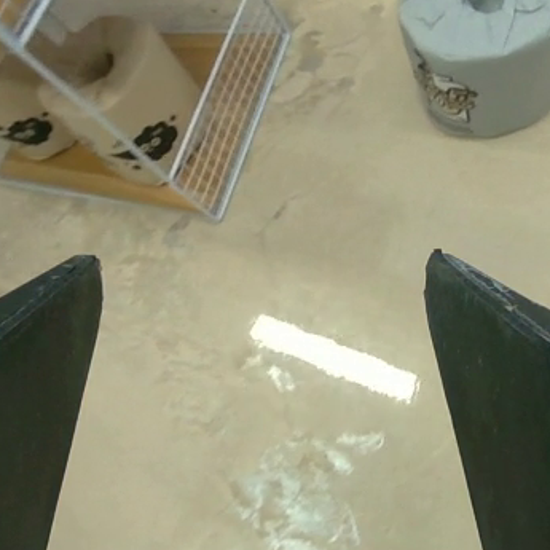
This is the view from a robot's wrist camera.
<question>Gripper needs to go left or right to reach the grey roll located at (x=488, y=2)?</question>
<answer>right</answer>
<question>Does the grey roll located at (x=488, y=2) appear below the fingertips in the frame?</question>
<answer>no</answer>
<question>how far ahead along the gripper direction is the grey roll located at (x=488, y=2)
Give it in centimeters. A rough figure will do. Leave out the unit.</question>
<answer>27</answer>
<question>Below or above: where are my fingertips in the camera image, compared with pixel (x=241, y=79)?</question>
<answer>below</answer>
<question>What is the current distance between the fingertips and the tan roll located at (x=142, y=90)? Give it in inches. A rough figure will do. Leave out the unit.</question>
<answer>15</answer>
